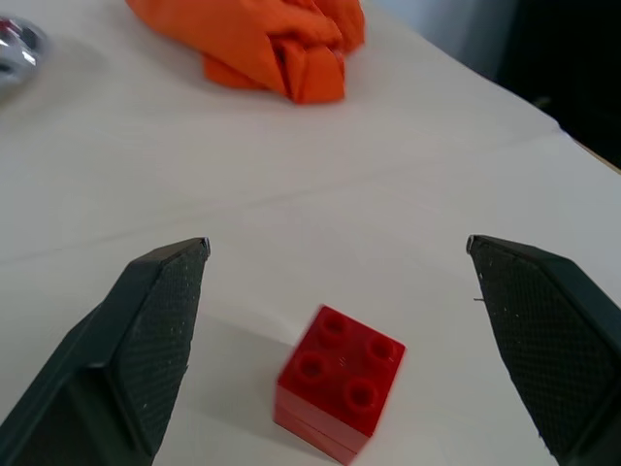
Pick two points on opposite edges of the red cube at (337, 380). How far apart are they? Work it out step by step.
True size ~ 4.5 cm
Edges: (307, 441), (365, 326)
Apparent size = sqrt((365 - 307)**2 + (441 - 326)**2) = 129 px
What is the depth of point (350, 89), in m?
0.341
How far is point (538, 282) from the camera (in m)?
0.074
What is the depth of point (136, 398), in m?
0.062
